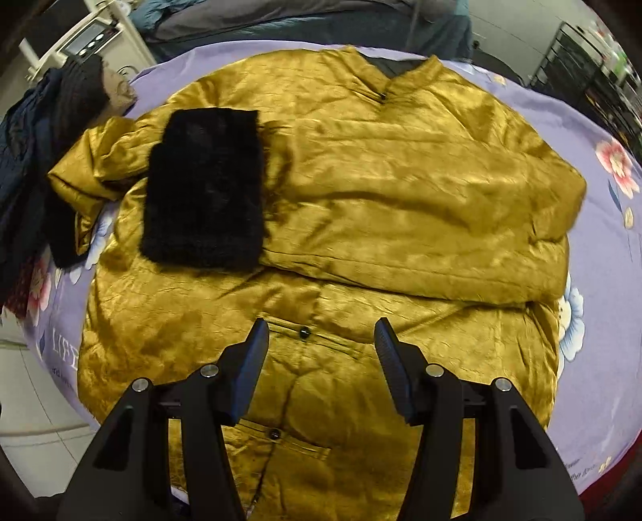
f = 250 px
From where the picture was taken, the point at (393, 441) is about 157 mm away.
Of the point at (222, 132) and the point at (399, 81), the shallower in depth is the point at (222, 132).
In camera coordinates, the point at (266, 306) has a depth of 199 mm.
